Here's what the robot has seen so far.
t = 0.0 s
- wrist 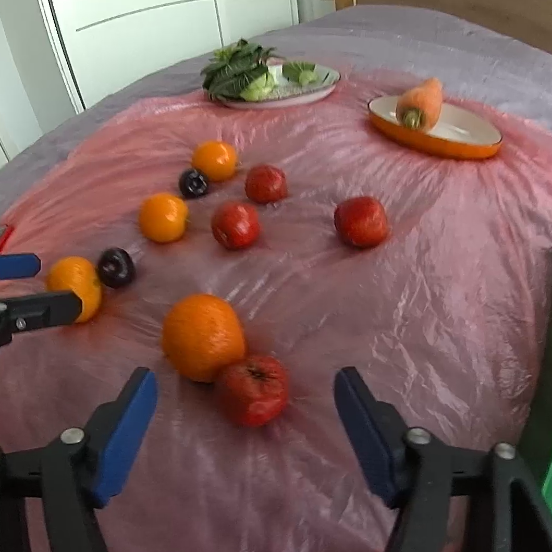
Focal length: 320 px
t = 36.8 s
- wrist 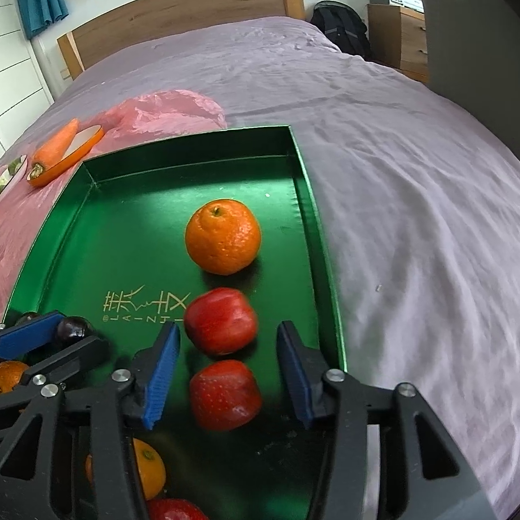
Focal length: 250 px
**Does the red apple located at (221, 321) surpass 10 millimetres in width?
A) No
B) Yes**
B

